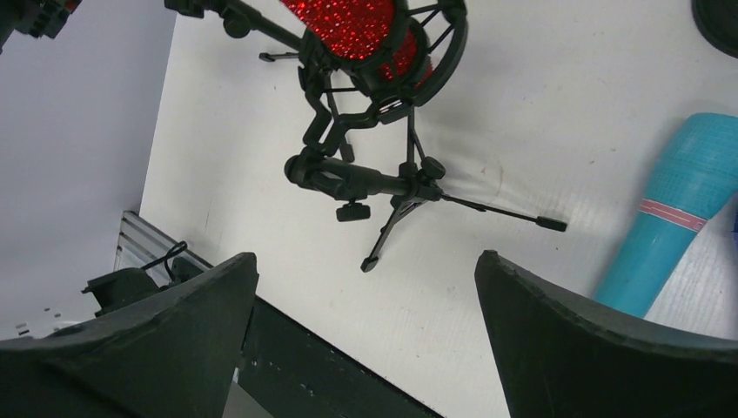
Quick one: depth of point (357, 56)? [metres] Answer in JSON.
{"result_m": 0.188}
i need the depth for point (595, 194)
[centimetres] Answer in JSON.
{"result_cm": 29.2}
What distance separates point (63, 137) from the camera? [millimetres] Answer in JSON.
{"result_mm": 614}
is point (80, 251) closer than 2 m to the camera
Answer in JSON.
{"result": true}
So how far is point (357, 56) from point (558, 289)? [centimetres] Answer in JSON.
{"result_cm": 14.3}
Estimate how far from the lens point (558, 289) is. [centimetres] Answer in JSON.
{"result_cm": 10.1}
